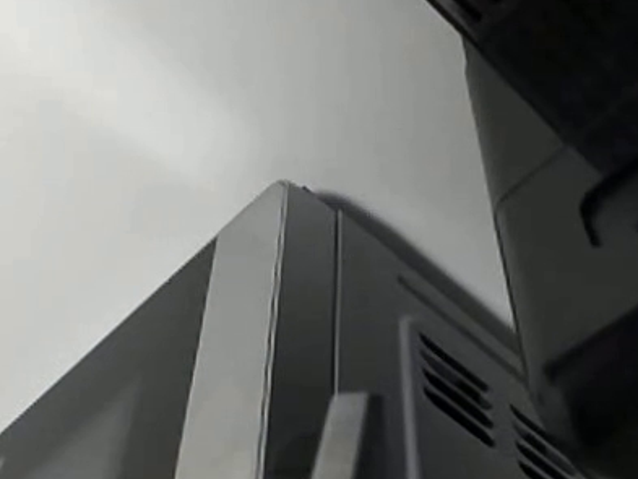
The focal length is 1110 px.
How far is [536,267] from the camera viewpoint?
23.0cm

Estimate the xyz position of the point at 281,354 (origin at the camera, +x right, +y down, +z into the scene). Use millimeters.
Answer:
(-10, 34, 331)

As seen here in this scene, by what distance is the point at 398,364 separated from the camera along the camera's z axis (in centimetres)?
37.7

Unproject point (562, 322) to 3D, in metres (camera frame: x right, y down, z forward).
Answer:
(0.048, 0.016, 0.212)

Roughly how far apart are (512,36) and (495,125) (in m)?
0.039

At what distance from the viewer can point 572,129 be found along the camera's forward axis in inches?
9.98

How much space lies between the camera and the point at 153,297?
0.453m

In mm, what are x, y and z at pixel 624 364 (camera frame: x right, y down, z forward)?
(56, 23, 197)

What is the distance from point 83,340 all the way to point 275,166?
0.391 feet

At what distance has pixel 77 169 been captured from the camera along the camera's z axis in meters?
0.441

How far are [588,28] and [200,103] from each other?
18.3 centimetres

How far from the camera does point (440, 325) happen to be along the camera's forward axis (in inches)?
16.62

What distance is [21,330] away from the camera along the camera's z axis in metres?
0.483

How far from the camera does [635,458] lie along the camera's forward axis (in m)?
0.200

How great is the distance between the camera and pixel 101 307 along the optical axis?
476 mm

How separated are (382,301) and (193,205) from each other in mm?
92
